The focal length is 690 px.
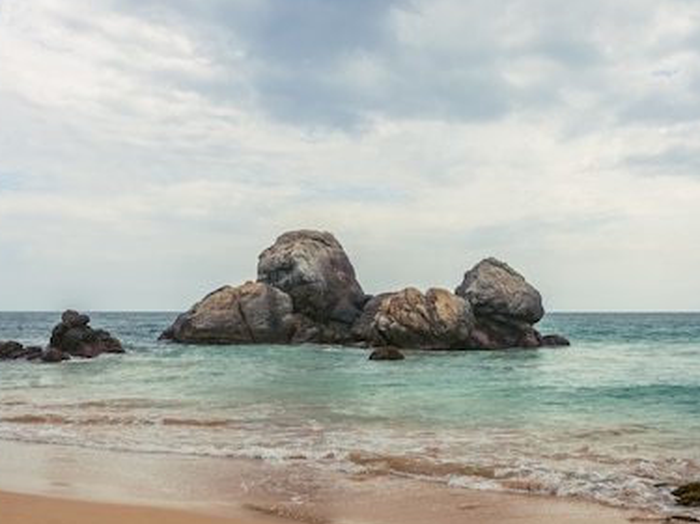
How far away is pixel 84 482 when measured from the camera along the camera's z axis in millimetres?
9385

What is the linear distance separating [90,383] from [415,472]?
57.0 ft

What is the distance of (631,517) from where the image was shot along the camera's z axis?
25.2 ft

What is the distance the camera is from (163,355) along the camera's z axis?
123 feet

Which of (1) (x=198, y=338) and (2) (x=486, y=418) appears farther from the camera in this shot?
(1) (x=198, y=338)

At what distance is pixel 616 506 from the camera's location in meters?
8.22

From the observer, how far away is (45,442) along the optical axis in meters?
12.9

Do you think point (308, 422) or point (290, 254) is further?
point (290, 254)

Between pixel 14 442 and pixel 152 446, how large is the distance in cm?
261

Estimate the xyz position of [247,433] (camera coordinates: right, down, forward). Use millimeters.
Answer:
(-2046, 3460, 13896)

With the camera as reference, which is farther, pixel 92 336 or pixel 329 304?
pixel 329 304

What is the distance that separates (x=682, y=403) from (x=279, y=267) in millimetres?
33347

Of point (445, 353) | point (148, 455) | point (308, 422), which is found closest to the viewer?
point (148, 455)

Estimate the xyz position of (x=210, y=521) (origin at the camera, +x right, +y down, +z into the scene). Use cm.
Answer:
(-145, 271, 720)

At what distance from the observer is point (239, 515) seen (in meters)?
7.58

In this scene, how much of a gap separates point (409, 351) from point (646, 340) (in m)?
24.7

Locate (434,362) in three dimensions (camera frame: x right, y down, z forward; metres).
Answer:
(3.95, 4.75, 32.17)

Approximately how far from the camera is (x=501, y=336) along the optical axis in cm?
4284

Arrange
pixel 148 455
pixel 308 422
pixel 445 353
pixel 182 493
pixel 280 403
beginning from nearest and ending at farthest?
pixel 182 493 → pixel 148 455 → pixel 308 422 → pixel 280 403 → pixel 445 353

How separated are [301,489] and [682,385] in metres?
17.0

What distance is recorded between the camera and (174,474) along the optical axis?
1008 cm

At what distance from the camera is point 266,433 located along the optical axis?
45.4 ft

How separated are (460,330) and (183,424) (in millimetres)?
27343
